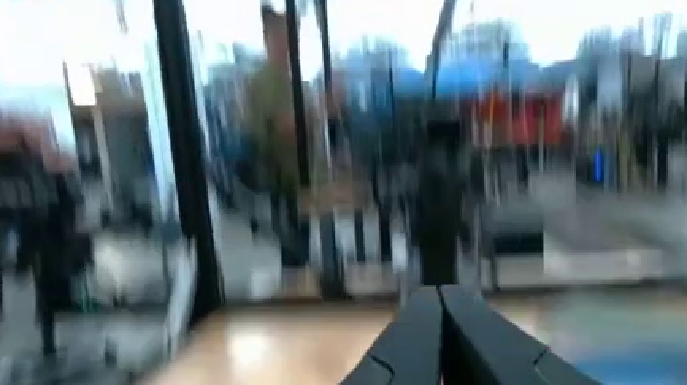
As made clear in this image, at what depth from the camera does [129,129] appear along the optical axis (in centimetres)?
380.9

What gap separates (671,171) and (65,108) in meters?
4.452

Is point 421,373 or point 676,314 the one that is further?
point 676,314

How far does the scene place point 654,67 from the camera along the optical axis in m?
3.652

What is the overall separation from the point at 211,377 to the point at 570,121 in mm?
3878

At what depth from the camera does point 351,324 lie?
0.694m

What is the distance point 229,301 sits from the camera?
809 millimetres

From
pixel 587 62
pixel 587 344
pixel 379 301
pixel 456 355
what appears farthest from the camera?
pixel 587 62

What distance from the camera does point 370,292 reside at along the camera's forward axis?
77.7 cm

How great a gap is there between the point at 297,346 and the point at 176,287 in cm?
22.0

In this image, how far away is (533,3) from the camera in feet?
12.129

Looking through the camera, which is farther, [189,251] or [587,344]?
[189,251]

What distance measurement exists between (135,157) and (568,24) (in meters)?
3.283

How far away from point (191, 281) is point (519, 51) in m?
3.591

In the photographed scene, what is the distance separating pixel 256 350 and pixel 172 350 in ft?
0.370

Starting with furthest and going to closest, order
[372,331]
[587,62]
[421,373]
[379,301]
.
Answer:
[587,62] → [379,301] → [372,331] → [421,373]

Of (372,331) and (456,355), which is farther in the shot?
(372,331)

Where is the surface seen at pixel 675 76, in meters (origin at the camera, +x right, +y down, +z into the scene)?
(2.468, -0.869, 3.626)

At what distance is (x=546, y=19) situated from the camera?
371.3 cm

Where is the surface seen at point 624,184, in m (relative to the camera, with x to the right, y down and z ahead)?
(2.205, -0.067, 3.830)

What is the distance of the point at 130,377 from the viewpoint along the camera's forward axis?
593mm

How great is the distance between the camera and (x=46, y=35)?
3.703m

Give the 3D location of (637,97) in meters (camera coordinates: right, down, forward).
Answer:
(2.228, -0.728, 3.724)
